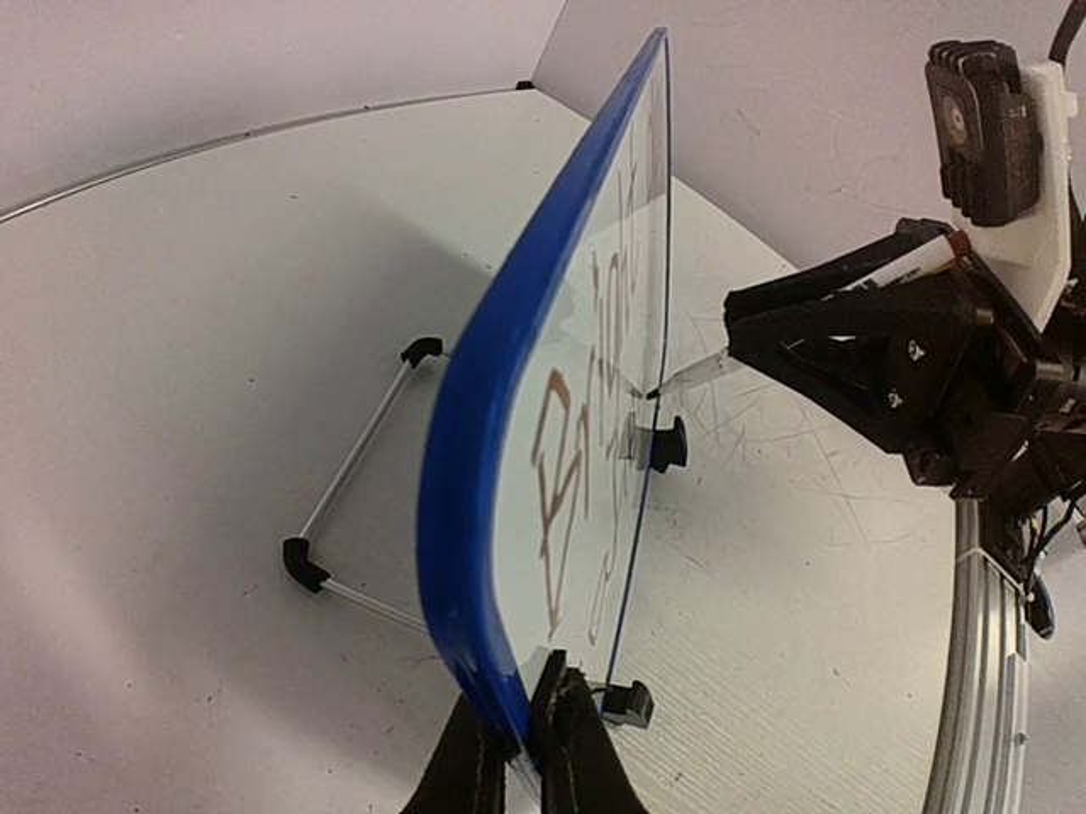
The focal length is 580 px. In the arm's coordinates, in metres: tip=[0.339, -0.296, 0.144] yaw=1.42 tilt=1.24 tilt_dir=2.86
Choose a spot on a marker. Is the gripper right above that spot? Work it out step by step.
Marker: pixel (940, 253)
Spot straight below the gripper: (530, 688)
Gap right in the picture ≈ 0.119 m
Gap up in the picture ≈ 0.112 m
Picture right, in the arm's axes = (cos(yaw), sin(yaw)) = (cos(1.42), sin(1.42)) = (0.150, 0.989)
Picture up, in the arm's axes = (-sin(yaw), cos(yaw)) = (-0.989, 0.150)
Move = gap right × picture right + gap up × picture up = 0.119 × (0.150, 0.989) + 0.112 × (-0.989, 0.150) = (-0.093, 0.134) m
Target = tip + move = (0.339, -0.296) + (-0.093, 0.134) = (0.246, -0.162) m
Distance to move = √((-0.093)² + 0.134²) = 0.163 m
Lined up (within 0.02 m)? 0.163 ≥ 0.02, so no
